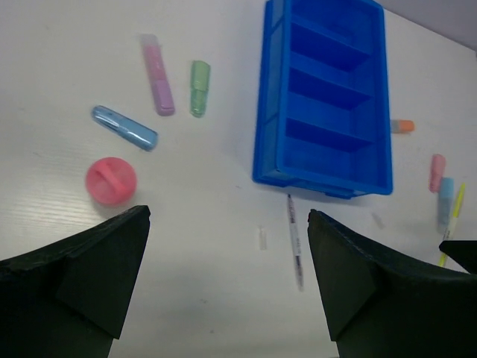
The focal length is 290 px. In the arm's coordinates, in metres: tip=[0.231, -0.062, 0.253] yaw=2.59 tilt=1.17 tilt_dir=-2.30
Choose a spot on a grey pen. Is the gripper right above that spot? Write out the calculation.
Grey pen: pixel (294, 239)
Going straight down, the gripper lands at: (159, 239)
Gap right in the picture ≈ 0.199 m
Gap up in the picture ≈ 0.006 m
Picture right, in the arm's axes = (cos(yaw), sin(yaw)) = (cos(2.59), sin(2.59)) = (-0.852, 0.524)
Picture up, in the arm's axes = (-sin(yaw), cos(yaw)) = (-0.524, -0.852)
Move = gap right * picture right + gap up * picture up = 0.199 * (-0.852, 0.524) + 0.006 * (-0.524, -0.852) = (-0.173, 0.099) m
New position = tip + move = (0.231, -0.062) + (-0.173, 0.099) = (0.058, 0.037) m
Length of the move = sqrt((-0.173)^2 + 0.099^2) = 0.199 m
Lined up (within 0.02 m)? 0.199 >= 0.02, so no
